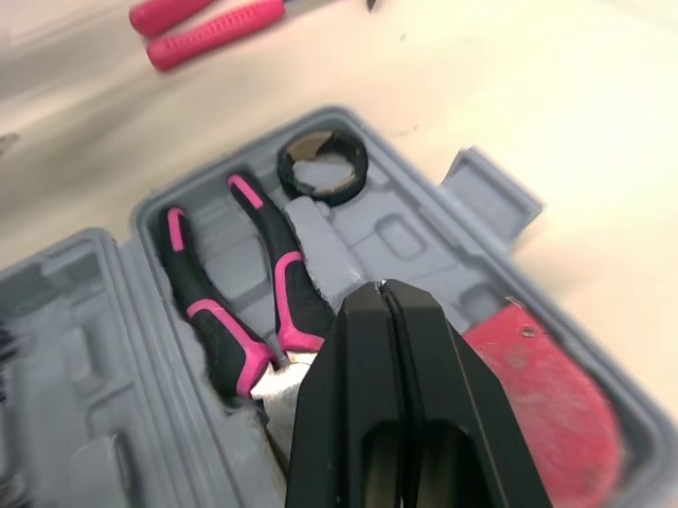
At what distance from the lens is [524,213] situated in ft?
0.484

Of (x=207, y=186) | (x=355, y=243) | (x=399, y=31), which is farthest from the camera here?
(x=399, y=31)

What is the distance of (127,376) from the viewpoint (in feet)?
0.517

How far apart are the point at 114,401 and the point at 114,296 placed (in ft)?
0.140

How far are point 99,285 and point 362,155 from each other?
135mm

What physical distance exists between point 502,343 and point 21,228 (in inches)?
10.21

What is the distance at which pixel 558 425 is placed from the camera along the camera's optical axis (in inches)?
4.57

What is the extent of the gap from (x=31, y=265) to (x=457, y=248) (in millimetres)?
187

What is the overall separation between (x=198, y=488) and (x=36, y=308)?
12.4cm

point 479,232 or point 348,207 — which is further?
point 348,207

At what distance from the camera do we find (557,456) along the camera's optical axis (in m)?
0.112

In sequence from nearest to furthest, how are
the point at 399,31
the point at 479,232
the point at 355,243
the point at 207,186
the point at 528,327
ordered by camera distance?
the point at 528,327 < the point at 479,232 < the point at 355,243 < the point at 207,186 < the point at 399,31

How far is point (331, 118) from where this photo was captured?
0.212m

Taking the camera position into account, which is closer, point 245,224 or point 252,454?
point 252,454

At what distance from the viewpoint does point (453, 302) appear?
15.4 cm

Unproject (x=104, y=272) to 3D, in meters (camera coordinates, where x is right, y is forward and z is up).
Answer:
(-0.102, 0.179, -0.008)

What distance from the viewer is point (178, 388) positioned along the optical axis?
0.485 feet

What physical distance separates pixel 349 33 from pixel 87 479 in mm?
291

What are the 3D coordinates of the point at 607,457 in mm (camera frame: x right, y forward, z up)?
(71, 110, -54)

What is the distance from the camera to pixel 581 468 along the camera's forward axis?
11.0cm

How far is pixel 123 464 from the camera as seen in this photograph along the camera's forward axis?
13.5 centimetres

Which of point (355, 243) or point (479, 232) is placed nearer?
point (479, 232)

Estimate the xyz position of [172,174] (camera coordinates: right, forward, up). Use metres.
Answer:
(-0.097, 0.239, 0.046)
